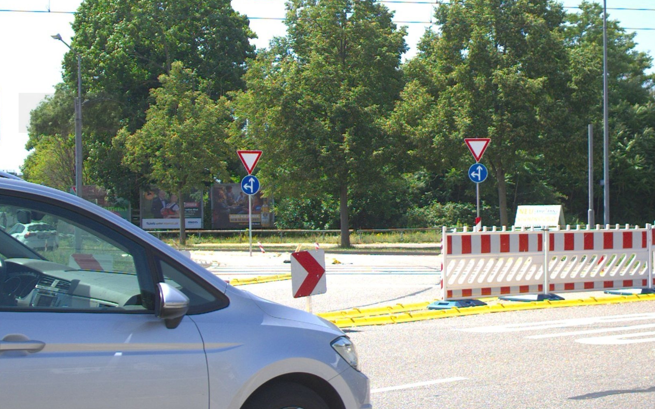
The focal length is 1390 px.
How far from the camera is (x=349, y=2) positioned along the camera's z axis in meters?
60.1

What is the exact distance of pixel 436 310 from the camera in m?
18.2

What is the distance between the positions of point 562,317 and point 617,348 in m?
3.51

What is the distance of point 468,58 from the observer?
5849cm

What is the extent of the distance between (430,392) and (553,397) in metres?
0.93

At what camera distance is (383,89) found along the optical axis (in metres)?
60.5

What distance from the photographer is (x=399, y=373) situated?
1165cm

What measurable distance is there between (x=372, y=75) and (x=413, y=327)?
149ft

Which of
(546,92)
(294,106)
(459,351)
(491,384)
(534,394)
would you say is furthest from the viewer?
(294,106)

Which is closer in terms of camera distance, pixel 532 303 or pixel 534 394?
pixel 534 394

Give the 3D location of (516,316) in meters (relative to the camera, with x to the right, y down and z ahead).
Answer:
(2.36, 1.39, 17.27)

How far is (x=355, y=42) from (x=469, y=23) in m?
9.52

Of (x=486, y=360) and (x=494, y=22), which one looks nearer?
(x=486, y=360)

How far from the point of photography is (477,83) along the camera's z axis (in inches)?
2172

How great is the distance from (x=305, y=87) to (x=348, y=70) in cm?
250

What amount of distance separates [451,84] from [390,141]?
4.80 m

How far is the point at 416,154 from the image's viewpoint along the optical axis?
204ft

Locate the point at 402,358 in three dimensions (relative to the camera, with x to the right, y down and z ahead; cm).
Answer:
(70, 143, 1286)

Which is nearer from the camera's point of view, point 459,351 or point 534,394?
point 534,394

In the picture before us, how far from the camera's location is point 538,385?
11.1 metres

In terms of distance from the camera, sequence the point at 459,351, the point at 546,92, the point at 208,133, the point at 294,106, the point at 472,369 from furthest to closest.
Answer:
1. the point at 208,133
2. the point at 294,106
3. the point at 546,92
4. the point at 459,351
5. the point at 472,369

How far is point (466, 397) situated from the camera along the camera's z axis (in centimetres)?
1023

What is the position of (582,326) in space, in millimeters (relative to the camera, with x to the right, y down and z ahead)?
(2980, 1415, 16174)
